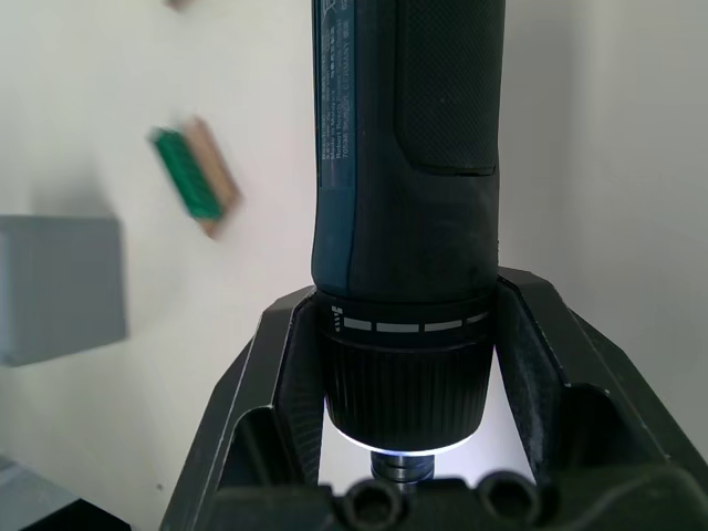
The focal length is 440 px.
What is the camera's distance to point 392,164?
0.07m

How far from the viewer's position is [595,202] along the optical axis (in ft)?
0.40

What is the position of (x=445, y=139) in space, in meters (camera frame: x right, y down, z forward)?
(0.016, -0.021, 0.073)

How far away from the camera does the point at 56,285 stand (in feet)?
0.65

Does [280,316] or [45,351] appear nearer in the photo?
[280,316]

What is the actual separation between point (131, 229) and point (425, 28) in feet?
0.67

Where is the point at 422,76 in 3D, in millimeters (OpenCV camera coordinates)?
(11, -31, 70)

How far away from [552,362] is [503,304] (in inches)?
0.75

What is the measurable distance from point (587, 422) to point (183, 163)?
17.1 cm

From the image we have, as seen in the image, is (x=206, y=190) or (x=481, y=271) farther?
(x=206, y=190)

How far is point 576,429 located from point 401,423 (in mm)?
32

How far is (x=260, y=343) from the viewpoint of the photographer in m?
0.07

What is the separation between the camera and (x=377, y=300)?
77mm

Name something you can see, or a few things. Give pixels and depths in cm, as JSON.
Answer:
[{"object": "screwdriver", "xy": [404, 166], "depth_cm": 7.3}]

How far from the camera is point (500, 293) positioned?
0.08m

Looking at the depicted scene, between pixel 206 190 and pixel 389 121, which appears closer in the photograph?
pixel 389 121

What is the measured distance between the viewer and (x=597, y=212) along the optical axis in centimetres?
12.1

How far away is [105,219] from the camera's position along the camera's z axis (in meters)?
0.22
